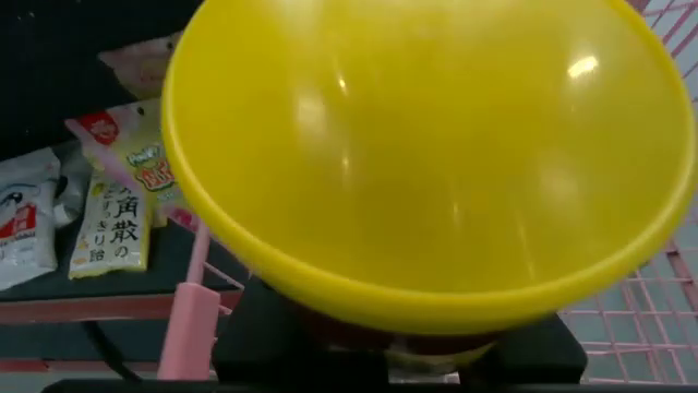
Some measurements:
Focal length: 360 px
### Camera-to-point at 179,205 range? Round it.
Approximately 42 cm.

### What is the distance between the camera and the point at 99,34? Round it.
Approximately 45 cm.

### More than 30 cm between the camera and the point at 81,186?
Yes.

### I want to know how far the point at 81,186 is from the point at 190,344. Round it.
Approximately 55 cm.

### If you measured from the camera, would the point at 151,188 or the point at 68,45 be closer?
The point at 151,188.

